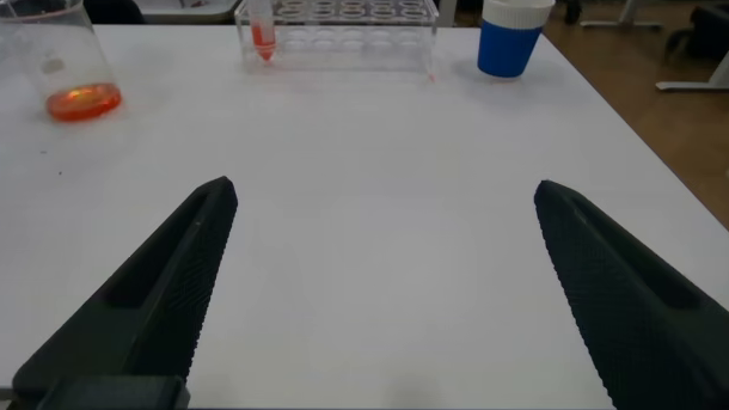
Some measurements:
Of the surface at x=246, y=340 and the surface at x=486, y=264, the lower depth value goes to the surface at x=246, y=340.
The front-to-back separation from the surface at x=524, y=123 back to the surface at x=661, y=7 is 265 cm.
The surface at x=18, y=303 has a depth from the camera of 25 cm.
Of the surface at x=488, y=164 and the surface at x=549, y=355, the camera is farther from the surface at x=488, y=164.
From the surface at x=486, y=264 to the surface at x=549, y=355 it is 7 cm.
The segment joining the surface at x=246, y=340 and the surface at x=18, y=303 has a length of 16 cm.
